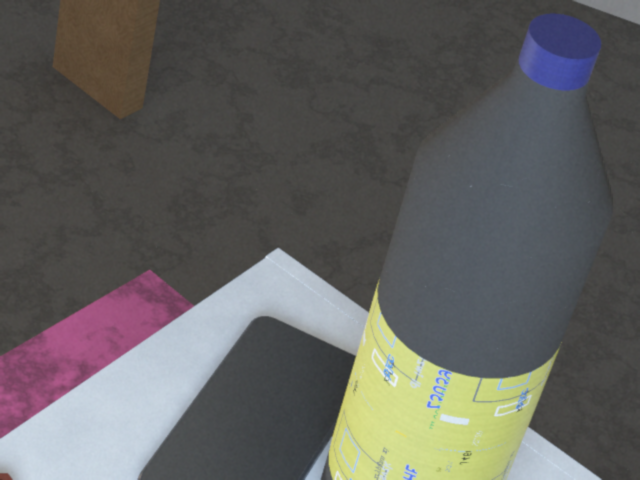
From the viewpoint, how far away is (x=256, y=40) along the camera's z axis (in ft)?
10.90

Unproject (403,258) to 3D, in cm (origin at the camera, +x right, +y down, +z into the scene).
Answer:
(3.6, 0.8, 80.1)

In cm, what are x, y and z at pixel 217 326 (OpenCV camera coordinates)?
(-5.7, 4.8, 102.2)

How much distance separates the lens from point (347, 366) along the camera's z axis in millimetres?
1007

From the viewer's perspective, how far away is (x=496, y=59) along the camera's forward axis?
342.3 centimetres

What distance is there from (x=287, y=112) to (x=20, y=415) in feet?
5.31

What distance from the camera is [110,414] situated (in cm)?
96.1

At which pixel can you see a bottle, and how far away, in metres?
(481,274), 0.771 metres

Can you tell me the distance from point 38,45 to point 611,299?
3.528ft

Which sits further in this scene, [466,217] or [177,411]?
[177,411]

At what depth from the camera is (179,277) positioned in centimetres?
283.8

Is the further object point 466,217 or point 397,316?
point 397,316

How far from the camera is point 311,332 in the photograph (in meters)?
1.03

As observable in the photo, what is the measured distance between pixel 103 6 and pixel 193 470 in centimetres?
213.2

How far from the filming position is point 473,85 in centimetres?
334.9

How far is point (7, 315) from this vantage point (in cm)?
271.0

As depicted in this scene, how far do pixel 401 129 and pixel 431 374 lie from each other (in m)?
2.41

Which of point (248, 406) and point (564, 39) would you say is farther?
point (248, 406)
